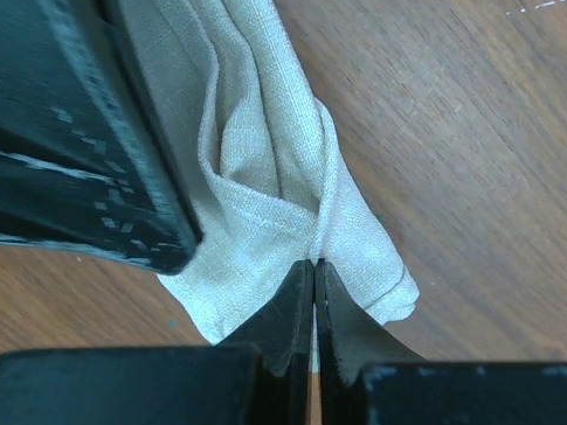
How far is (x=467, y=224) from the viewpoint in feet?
0.589

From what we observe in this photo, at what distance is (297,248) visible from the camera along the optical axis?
0.154 m

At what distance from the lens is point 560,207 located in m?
0.174

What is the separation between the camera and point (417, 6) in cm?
15.8

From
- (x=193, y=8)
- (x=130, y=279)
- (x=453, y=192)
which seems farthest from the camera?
(x=130, y=279)

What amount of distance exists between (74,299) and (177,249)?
0.322ft

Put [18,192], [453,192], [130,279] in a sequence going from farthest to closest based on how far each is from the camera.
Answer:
[130,279] > [453,192] > [18,192]

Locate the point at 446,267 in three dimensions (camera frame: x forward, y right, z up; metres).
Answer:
(0.185, 0.067, -0.023)

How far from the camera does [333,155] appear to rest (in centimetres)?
15.2

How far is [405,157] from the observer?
17.4cm

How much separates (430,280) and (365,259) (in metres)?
0.049

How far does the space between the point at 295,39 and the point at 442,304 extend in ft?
0.400

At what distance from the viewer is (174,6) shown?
0.494 feet

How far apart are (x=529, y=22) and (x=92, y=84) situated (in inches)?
5.73

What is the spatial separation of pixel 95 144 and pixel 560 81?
0.516ft

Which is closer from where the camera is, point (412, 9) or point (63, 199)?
point (63, 199)

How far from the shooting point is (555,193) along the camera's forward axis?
0.567 ft

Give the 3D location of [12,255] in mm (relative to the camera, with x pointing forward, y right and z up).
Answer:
(199, -113, -18)

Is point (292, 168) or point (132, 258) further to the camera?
point (292, 168)

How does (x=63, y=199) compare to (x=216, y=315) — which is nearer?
(x=63, y=199)

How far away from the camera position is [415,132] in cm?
17.1

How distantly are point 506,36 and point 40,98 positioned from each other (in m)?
0.148

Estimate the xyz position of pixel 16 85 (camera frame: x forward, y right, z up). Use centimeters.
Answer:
(9.6, -5.3, 2.5)
